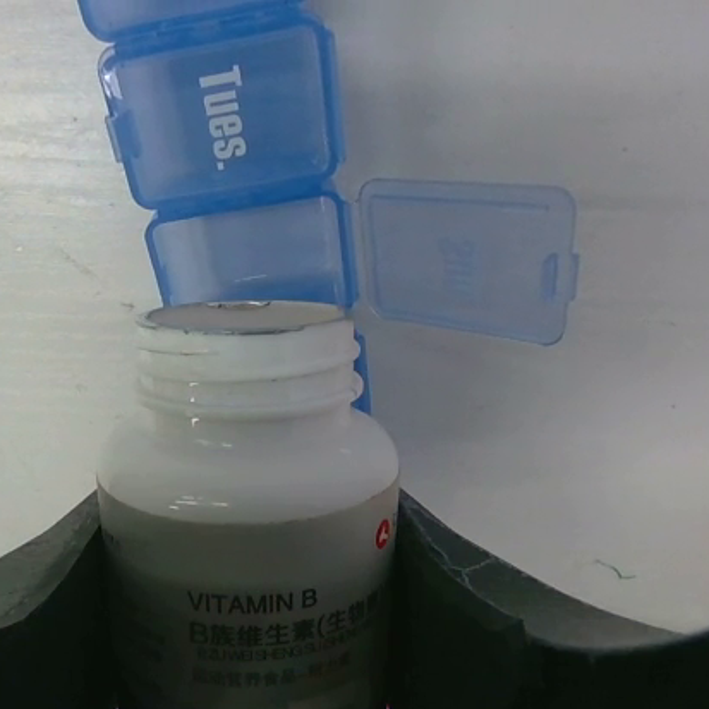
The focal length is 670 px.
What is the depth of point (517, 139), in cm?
13.7
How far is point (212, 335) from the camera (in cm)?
9.2
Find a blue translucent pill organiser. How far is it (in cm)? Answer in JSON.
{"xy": [222, 86], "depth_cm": 11.1}
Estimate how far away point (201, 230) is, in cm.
12.7
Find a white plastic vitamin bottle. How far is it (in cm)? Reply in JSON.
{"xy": [249, 488], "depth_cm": 9.3}
